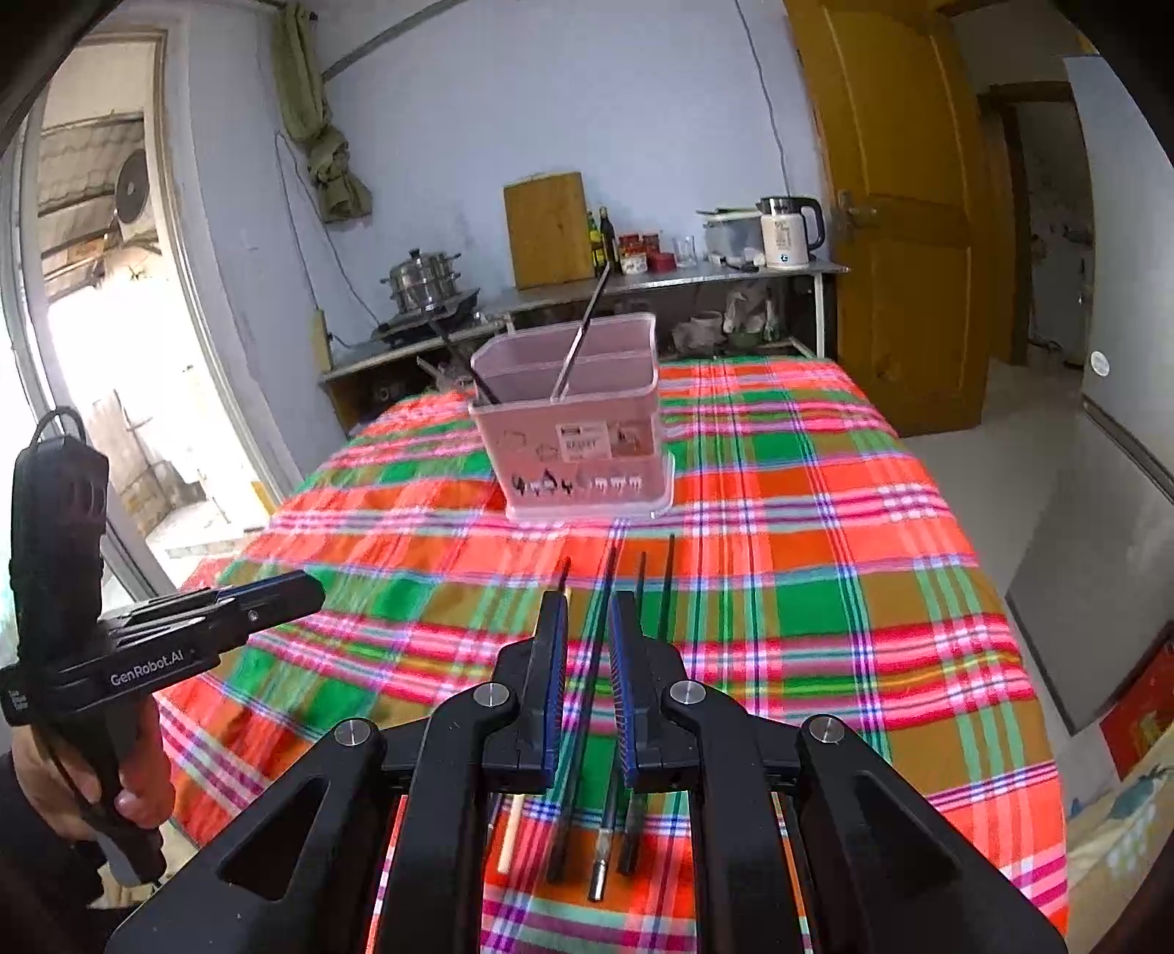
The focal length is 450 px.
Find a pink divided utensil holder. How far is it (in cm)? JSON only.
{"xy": [585, 455], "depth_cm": 34.7}
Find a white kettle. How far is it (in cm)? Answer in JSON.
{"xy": [789, 246], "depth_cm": 112.7}
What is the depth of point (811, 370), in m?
0.550
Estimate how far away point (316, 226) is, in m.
1.304
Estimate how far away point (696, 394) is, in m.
0.536
